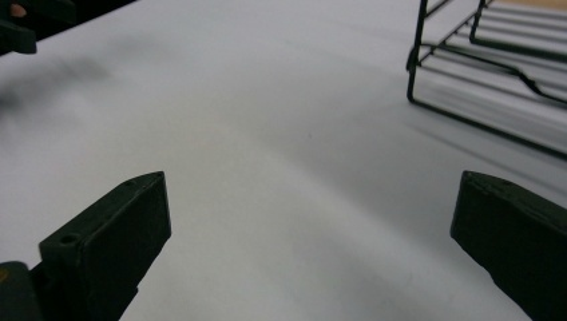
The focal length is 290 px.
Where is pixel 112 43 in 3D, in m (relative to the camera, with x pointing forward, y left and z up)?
(0.417, 0.246, 0.169)

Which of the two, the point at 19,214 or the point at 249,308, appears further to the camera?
the point at 19,214

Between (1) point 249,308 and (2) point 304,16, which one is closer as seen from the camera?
(1) point 249,308

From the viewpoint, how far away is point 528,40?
0.258 m

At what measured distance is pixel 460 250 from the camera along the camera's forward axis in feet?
0.488

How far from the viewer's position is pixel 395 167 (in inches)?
7.49

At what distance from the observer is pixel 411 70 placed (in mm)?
204

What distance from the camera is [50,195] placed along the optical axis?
0.743ft

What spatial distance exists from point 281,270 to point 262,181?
65mm

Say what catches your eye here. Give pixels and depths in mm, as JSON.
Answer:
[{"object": "table", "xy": [268, 134], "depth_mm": 232}]

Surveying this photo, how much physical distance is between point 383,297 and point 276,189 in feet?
0.294

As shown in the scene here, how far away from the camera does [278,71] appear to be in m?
0.293

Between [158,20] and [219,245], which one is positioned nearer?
[219,245]

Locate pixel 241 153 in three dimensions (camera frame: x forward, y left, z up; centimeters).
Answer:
(22.3, 3.2, 0.5)

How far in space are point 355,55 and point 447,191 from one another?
17.2 centimetres

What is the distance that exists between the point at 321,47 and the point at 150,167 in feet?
0.685

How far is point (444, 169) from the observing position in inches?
7.22

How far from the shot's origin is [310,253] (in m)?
0.161
